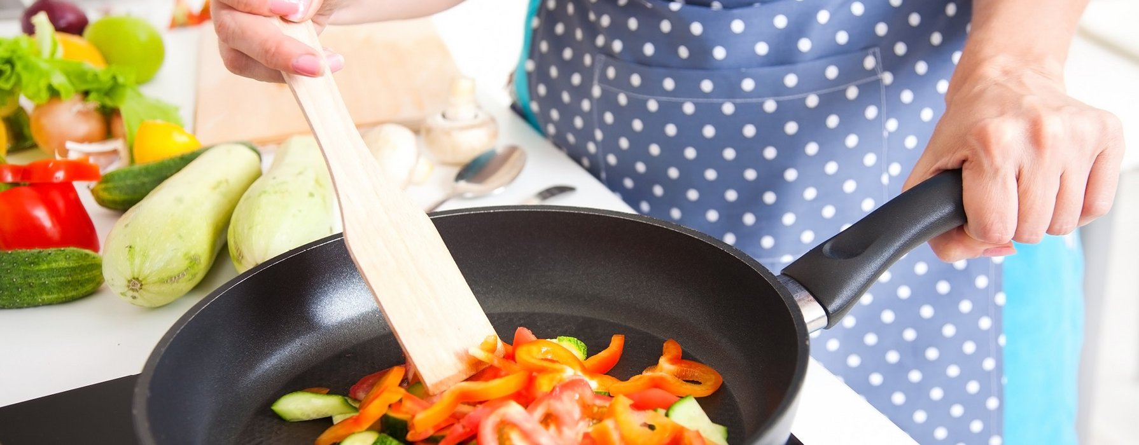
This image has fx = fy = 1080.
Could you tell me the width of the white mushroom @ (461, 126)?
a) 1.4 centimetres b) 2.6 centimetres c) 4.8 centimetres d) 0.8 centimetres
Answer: c
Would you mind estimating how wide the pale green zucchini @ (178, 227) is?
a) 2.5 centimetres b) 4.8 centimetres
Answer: b
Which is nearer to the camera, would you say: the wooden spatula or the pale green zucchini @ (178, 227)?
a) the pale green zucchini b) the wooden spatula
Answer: b
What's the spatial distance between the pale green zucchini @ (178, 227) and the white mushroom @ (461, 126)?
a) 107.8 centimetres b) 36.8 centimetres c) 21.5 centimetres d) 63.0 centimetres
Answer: c
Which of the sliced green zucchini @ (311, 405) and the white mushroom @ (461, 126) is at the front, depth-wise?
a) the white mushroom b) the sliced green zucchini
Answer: b
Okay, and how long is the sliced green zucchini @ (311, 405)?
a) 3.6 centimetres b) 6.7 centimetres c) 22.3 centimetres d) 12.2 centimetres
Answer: a
